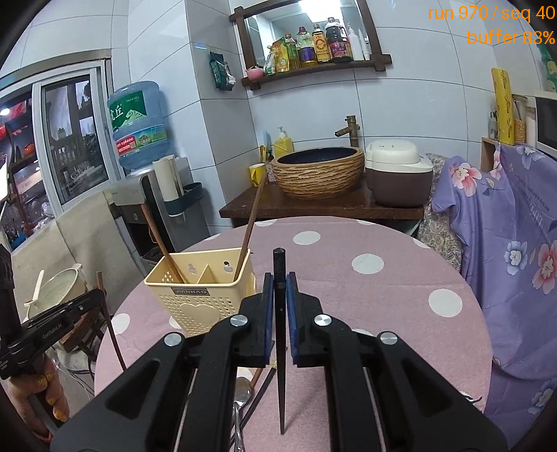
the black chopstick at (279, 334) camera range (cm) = 11.8
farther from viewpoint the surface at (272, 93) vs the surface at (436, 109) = surface at (272, 93)
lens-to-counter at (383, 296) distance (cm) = 33.5
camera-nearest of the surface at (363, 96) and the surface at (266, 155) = surface at (363, 96)
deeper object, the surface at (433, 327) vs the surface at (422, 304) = surface at (422, 304)
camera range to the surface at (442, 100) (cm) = 67.9
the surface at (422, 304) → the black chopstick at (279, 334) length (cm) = 30.8
